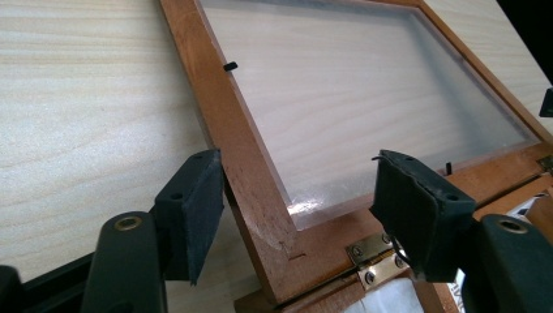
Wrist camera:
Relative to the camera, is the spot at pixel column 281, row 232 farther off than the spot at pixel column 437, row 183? Yes.
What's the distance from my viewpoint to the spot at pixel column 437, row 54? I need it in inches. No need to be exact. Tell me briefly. Maybe 12 inches.
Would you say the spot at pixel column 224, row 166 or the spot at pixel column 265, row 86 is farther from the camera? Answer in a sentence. It would be the spot at pixel column 265, row 86.
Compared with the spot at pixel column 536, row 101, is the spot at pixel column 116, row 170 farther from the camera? No.
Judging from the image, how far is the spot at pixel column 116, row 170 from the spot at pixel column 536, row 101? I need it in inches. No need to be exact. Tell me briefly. Approximately 18 inches.
